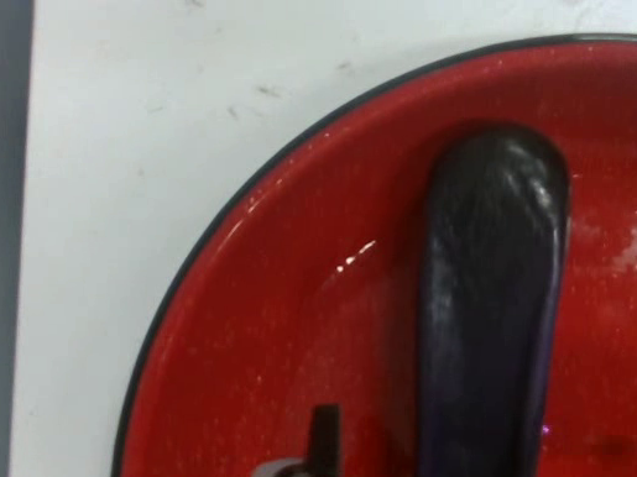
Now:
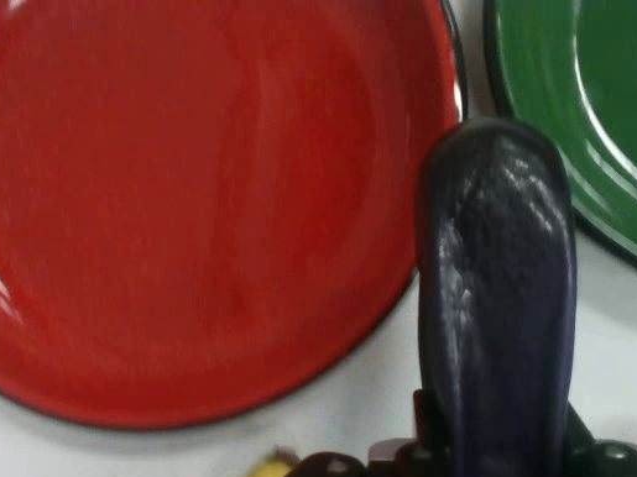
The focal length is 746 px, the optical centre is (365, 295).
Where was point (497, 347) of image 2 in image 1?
moved
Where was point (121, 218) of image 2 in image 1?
out of view
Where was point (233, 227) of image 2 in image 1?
out of view
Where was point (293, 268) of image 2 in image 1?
out of view
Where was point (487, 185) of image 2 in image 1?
moved
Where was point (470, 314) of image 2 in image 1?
moved
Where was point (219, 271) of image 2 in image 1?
out of view
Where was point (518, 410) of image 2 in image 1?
moved
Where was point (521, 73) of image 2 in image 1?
out of view
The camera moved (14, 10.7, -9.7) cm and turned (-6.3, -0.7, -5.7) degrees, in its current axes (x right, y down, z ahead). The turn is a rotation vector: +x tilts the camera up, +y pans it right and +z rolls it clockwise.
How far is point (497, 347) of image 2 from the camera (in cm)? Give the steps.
Same point in image 1: it moved, so can't triangulate
Estimated depth ≈ 14.9 cm
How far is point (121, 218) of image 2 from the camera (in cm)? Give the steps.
Same point in image 1: out of view, so can't triangulate
Estimated depth ≈ 31.9 cm
